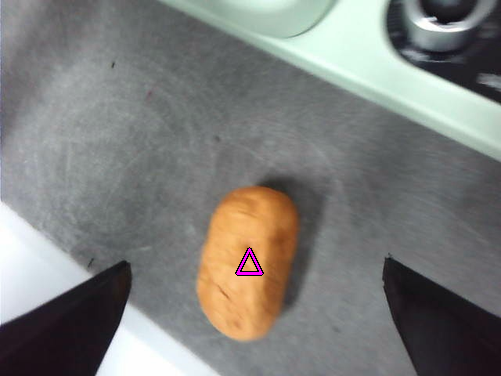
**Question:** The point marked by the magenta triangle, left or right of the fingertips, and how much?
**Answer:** Left by 0.5 centimeters

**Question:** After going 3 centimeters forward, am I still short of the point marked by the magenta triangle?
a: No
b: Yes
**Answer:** b

